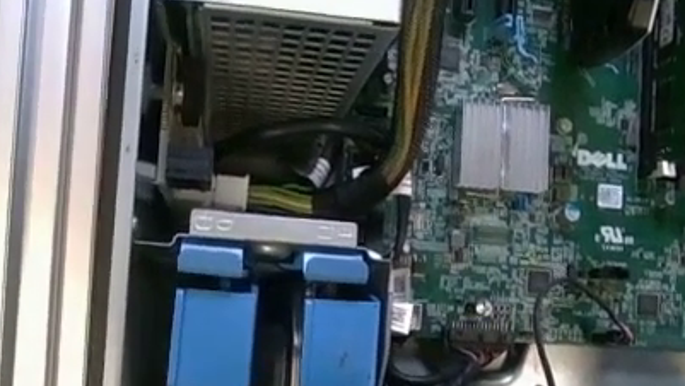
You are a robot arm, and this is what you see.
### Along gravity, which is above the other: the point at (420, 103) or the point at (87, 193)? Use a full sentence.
Of the point at (420, 103) and the point at (87, 193), the point at (420, 103) is higher.

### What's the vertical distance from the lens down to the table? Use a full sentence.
The lens's height over the table is 334 mm.

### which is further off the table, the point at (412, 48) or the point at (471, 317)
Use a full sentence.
The one that's higher is the point at (412, 48).

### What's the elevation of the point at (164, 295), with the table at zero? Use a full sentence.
Relative to the table, the height of the point at (164, 295) is 151 mm.

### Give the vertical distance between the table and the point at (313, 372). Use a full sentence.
Relative to the table, the height of the point at (313, 372) is 157 mm.

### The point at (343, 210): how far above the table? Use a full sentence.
Measured up from the table, the point at (343, 210) is at 85 mm.

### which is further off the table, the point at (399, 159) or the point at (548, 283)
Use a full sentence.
Of the point at (399, 159) and the point at (548, 283), the point at (399, 159) is higher.

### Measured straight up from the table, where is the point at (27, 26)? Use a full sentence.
Measured up from the table, the point at (27, 26) is at 0 mm.

